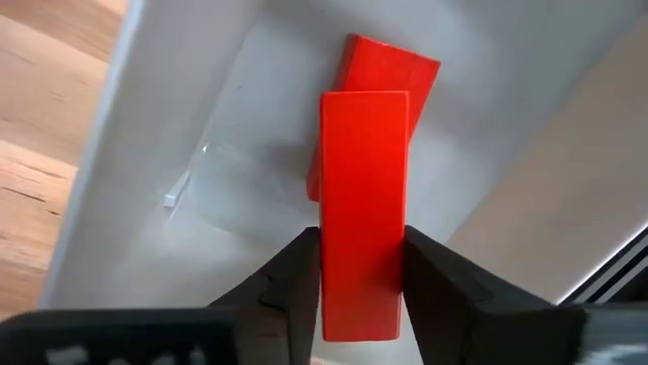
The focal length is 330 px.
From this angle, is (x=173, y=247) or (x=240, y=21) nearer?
(x=240, y=21)

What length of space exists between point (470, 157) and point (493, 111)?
2.3 centimetres

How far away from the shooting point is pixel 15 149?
121 millimetres

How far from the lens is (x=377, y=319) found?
0.326 feet

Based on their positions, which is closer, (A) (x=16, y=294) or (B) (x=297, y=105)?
(B) (x=297, y=105)

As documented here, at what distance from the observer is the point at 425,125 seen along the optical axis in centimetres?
14.0

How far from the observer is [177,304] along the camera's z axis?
165 millimetres

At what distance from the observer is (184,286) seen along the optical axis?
16.1 cm

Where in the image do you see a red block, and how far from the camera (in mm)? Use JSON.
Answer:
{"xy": [366, 203], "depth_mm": 92}

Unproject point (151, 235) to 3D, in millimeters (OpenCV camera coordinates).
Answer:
(-80, 23, 146)

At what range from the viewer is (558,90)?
0.449 ft

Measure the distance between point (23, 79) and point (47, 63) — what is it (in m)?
0.01

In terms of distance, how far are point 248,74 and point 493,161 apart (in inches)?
4.53

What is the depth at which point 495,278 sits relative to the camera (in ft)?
0.23

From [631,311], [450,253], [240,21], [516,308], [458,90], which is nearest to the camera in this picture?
[631,311]

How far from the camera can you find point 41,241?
139mm

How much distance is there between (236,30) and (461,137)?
10.1 cm

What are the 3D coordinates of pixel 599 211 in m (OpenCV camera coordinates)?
(0.093, 0.010, 0.112)
